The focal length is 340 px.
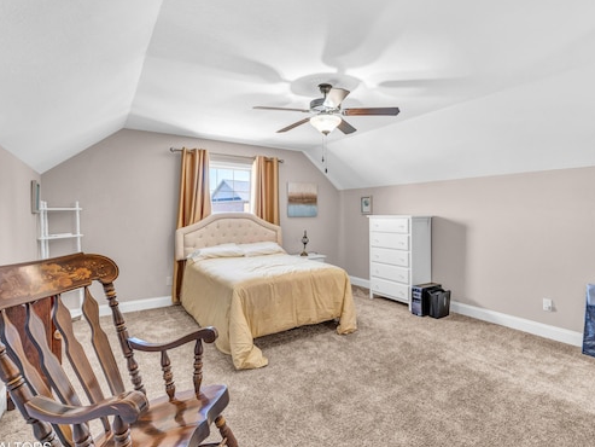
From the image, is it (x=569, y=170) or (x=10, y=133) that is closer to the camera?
(x=10, y=133)

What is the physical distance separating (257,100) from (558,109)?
2773mm

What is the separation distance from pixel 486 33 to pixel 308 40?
1.12 m

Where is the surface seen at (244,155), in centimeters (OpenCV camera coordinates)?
(-81, -109, 540)

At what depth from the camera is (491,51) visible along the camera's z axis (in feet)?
7.06

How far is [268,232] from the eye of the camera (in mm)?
5472

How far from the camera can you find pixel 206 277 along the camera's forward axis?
3880mm

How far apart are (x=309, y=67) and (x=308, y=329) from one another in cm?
270

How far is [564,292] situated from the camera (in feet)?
10.4

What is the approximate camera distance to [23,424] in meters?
2.37

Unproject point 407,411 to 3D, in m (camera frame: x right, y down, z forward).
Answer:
(0.75, 1.27, 2.24)

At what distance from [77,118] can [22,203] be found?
3.13 ft

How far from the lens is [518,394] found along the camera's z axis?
2351mm

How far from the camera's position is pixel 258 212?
18.1ft

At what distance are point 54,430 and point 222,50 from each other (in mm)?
2209

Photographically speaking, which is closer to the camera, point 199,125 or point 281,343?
point 281,343

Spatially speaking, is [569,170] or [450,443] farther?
[569,170]

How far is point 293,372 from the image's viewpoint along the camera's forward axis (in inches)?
113

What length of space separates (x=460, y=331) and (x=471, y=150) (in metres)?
2.06

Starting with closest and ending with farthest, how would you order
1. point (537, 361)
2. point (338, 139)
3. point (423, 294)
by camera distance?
1. point (537, 361)
2. point (423, 294)
3. point (338, 139)

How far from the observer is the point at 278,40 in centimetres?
216

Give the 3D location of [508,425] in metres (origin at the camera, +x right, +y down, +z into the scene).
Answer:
(1.34, 1.27, 2.02)

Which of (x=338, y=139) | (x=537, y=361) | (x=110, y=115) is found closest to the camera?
(x=537, y=361)
